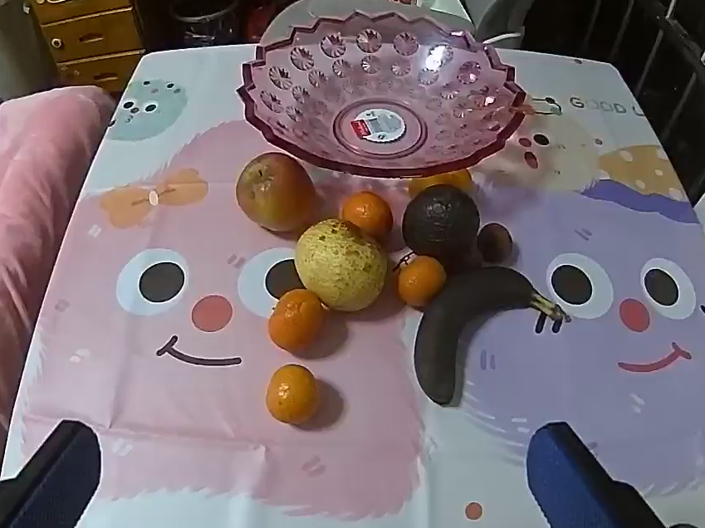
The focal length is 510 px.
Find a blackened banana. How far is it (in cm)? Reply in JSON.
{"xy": [439, 337], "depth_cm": 36.6}
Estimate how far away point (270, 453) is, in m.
0.35
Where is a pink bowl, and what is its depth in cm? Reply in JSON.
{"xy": [382, 98], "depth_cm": 54.5}
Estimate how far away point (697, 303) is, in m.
0.39
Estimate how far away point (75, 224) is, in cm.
47.7
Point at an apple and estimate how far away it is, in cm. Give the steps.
Pixel: (276, 191)
Edges: (249, 219), (306, 171)
Apparent span = √((306 - 249)² + (219 - 171)²) = 75 px
Real span ≈ 6.2 cm
Depth = focal length · real span / apparent span = 510 · 6.2 / 75 = 42.2 cm
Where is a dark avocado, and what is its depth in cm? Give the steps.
Pixel: (440, 220)
Edges: (408, 205), (476, 242)
Apparent span = √((476 - 408)² + (242 - 205)²) = 77 px
Real span ≈ 5.8 cm
Depth = focal length · real span / apparent span = 510 · 5.8 / 77 = 38.4 cm
